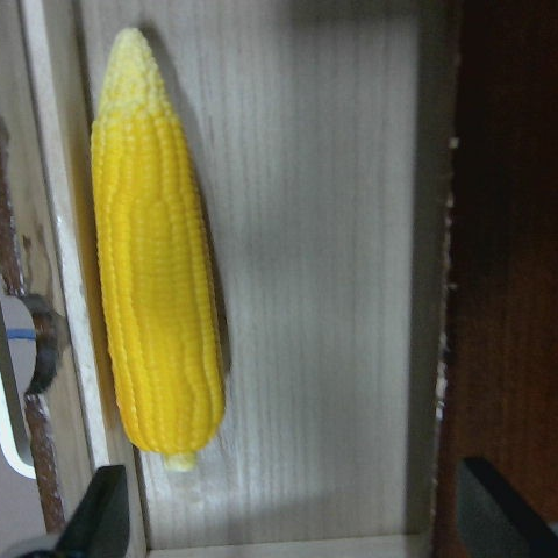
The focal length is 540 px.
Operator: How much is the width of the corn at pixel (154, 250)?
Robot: Close to 4.1 centimeters.
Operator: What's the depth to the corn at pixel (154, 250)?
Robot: Close to 20.1 centimeters.
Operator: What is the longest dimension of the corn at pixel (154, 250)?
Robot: I'd say 18.1 centimeters.
